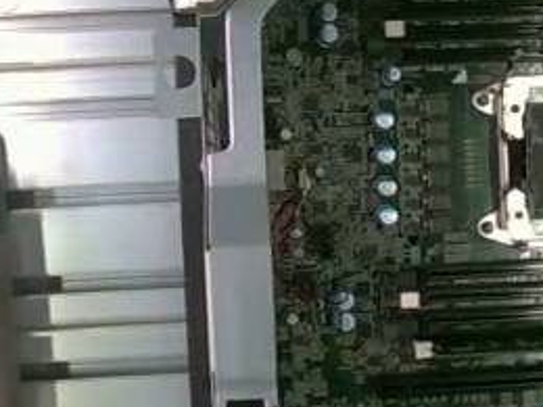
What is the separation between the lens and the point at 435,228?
1.183 ft

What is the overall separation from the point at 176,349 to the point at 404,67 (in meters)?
0.164

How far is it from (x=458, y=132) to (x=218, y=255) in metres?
0.183

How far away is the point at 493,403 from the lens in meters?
0.365

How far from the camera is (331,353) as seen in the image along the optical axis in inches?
14.27

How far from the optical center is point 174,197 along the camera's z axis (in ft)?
1.237

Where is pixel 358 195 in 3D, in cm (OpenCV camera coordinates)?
(3.8, -0.4, 35.9)

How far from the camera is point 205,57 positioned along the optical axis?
0.732 ft

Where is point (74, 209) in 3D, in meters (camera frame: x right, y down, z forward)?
(-0.090, 0.003, 0.376)

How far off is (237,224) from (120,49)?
0.187 meters

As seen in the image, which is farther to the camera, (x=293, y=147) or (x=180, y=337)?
(x=180, y=337)

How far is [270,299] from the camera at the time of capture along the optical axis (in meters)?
0.210

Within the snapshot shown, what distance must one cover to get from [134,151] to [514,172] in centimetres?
17.0

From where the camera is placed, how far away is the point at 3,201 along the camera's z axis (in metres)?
0.371

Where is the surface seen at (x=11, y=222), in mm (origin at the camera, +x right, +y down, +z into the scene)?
(-119, 9, 374)

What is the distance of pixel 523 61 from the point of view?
359 mm

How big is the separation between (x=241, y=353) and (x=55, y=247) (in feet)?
0.625

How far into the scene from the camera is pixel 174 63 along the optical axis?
8.83 inches

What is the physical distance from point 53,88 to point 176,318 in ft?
0.391
